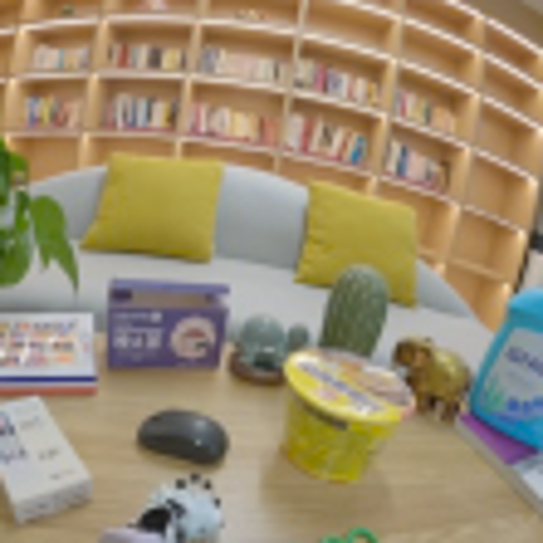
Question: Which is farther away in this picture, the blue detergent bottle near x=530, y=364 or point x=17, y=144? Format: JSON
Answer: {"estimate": "point x=17, y=144"}

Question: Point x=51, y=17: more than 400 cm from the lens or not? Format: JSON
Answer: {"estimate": false}

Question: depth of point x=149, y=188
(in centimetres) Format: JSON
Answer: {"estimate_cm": 132.9}

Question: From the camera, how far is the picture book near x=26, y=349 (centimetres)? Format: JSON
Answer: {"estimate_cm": 49.1}

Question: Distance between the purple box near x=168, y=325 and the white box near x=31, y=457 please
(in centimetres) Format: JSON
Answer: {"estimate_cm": 27.0}

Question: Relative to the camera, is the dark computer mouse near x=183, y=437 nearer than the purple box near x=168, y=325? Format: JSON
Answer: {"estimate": true}

